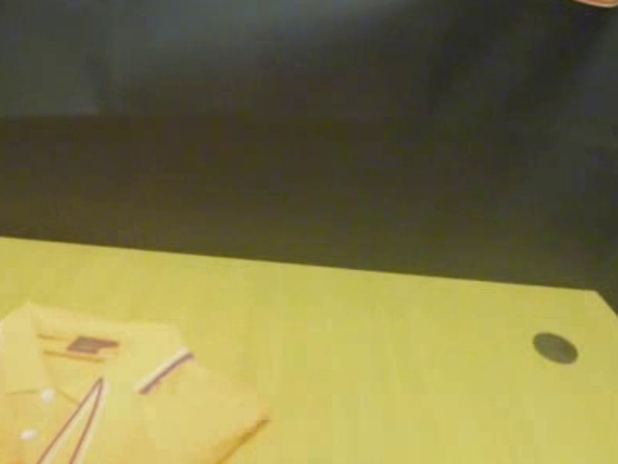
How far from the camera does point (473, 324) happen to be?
501 millimetres

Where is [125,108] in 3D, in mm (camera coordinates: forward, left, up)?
(502, 188, 154)

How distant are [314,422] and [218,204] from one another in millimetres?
300

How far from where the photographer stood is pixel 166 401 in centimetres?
32.2

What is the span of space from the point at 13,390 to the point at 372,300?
0.354 metres

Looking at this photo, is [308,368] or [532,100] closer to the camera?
[308,368]

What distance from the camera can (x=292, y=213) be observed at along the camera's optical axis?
557 mm

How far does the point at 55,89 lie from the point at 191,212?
8.72 inches

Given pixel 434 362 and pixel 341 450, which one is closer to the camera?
pixel 341 450

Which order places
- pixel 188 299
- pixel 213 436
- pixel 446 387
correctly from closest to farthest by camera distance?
pixel 213 436, pixel 446 387, pixel 188 299

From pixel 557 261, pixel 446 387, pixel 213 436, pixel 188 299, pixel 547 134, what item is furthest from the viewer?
pixel 557 261

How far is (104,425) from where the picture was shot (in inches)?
11.00

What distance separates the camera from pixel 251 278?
0.530 metres

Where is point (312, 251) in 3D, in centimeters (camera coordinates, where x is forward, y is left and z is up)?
(57.8, -0.5, -2.5)

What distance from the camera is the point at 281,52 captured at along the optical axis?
484mm

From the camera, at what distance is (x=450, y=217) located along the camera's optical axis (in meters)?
0.563

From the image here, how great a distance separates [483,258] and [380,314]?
0.578 ft

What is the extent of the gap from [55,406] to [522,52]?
0.574m

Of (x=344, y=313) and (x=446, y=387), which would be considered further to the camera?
(x=344, y=313)

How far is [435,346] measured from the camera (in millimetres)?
455

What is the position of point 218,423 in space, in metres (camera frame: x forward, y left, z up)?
(0.307, 0.053, -0.142)

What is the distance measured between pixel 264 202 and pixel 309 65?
0.571 ft

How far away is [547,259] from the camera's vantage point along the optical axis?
1.935 ft
